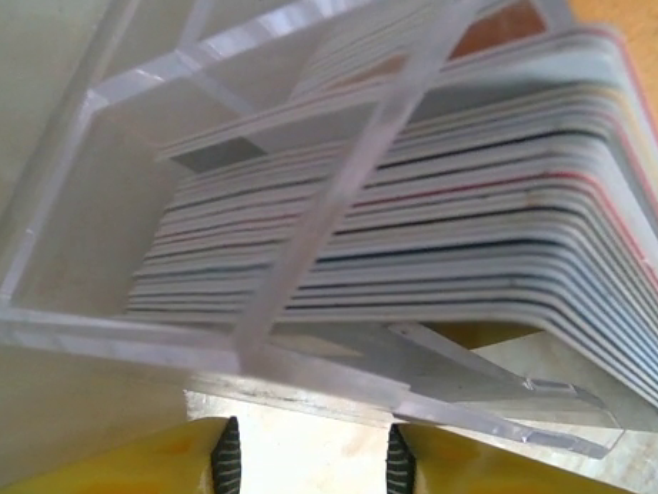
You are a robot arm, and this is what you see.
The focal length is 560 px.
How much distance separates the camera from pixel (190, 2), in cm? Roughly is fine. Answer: 8 centimeters
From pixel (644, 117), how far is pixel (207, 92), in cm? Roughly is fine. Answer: 6 centimeters
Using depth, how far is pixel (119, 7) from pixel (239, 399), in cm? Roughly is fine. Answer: 7 centimeters
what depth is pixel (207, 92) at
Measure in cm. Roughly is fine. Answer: 8 centimeters
